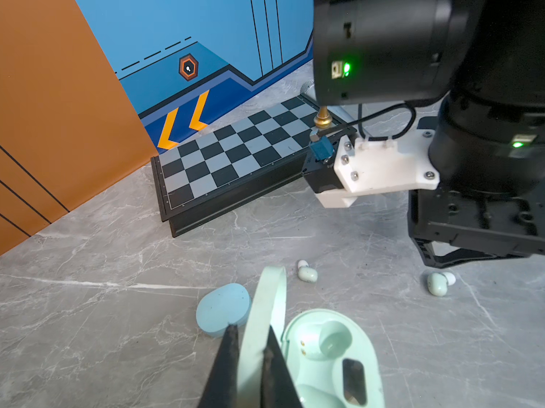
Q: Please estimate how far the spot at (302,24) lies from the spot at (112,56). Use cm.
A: Approx. 48.1 cm.
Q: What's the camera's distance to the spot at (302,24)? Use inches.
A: Approx. 25.2 in.
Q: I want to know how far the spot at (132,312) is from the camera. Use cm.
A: Approx. 28.5 cm.
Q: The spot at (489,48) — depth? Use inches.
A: Approx. 4.6 in.
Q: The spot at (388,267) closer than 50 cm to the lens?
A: Yes.
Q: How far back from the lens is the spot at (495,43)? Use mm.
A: Approx. 114 mm.
